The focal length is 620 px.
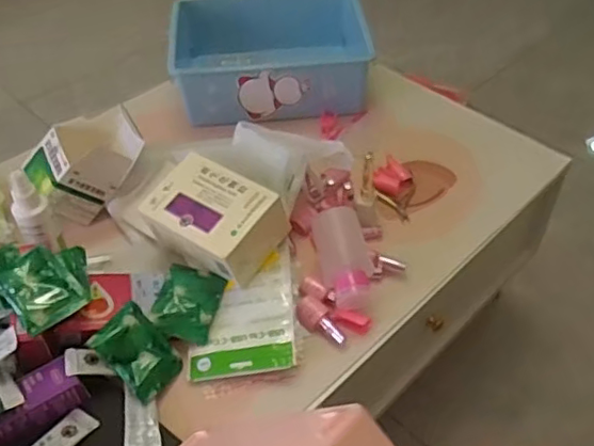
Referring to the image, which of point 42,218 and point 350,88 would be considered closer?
point 42,218

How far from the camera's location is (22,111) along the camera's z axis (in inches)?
66.03

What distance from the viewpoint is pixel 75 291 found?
2.167 ft

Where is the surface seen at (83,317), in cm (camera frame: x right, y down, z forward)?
(-22.8, 10.1, 67.3)

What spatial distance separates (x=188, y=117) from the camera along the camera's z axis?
3.209 feet

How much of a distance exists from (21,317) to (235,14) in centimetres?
69.4

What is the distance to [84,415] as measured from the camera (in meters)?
0.645

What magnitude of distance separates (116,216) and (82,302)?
199mm

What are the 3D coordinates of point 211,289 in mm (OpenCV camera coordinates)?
(-99, 78, 731)

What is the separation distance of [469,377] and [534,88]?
0.966 meters

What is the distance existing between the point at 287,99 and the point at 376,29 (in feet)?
3.791

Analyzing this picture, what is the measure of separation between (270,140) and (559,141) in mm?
1109

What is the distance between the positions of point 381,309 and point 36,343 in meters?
0.383

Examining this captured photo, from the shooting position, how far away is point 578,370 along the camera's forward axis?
101.2 cm

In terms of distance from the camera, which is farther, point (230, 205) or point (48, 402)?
point (230, 205)

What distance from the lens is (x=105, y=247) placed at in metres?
0.822

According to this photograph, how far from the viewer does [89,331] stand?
67.0 centimetres

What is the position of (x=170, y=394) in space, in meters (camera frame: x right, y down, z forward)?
(-0.134, 0.182, 0.666)

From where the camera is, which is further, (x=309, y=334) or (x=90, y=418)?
(x=309, y=334)

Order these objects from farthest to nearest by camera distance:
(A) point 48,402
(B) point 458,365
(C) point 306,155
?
(B) point 458,365 → (C) point 306,155 → (A) point 48,402

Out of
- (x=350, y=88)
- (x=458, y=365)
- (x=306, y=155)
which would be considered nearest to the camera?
(x=306, y=155)

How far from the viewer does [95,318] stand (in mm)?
679

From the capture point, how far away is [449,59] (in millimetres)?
2068
